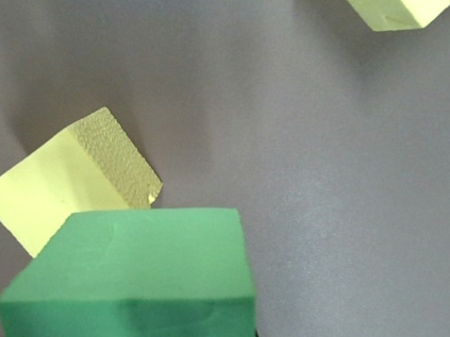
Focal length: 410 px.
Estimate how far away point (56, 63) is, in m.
0.237
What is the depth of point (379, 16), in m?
0.187
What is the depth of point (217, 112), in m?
0.238
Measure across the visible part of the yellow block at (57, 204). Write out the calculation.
Real size ≈ 8.2 cm
Edges: (15, 236), (134, 147)
Size in pixels = √((134 - 15)² + (236 - 147)²) = 149 px
